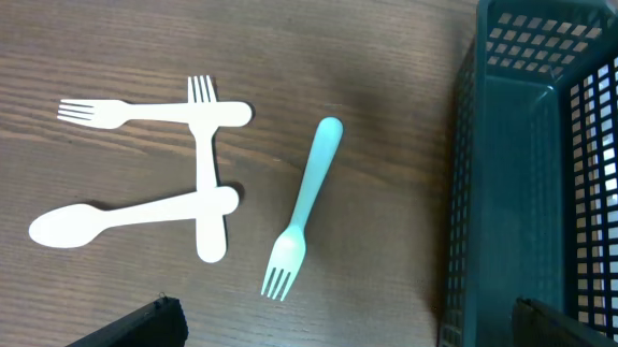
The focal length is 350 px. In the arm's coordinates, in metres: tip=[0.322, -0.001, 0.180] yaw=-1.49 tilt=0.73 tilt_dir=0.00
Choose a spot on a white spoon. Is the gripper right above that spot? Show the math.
White spoon: at (68, 226)
Spot straight below the gripper: (324, 301)
Gap right in the picture ~ -0.201 m
Gap up in the picture ~ 0.053 m
Picture right, in the arm's axes = (cos(yaw), sin(yaw)) = (cos(-1.49), sin(-1.49)) = (0.081, -0.997)
Picture up, in the arm's axes = (-sin(yaw), cos(yaw)) = (0.997, 0.081)
Move = gap right * picture right + gap up * picture up = -0.201 * (0.081, -0.997) + 0.053 * (0.997, 0.081) = (0.037, 0.205) m
New position = tip + move = (0.322, -0.001) + (0.037, 0.205) = (0.359, 0.204) m
Distance to move = sqrt(0.037**2 + 0.205**2) = 0.208 m
Lined up (within 0.02 m)? 0.208 >= 0.02, so no
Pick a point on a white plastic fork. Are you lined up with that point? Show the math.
White plastic fork: at (95, 113)
Spot straight below the gripper: (324, 301)
Gap right in the picture ~ -0.203 m
Gap up in the picture ~ 0.154 m
Picture right, in the arm's axes = (cos(yaw), sin(yaw)) = (cos(-1.49), sin(-1.49)) = (0.081, -0.997)
Picture up, in the arm's axes = (-sin(yaw), cos(yaw)) = (0.997, 0.081)
Move = gap right * picture right + gap up * picture up = -0.203 * (0.081, -0.997) + 0.154 * (0.997, 0.081) = (0.137, 0.215) m
New position = tip + move = (0.322, -0.001) + (0.137, 0.215) = (0.459, 0.214) m
Distance to move = sqrt(0.137**2 + 0.215**2) = 0.255 m
Lined up (within 0.02 m)? 0.255 >= 0.02, so no
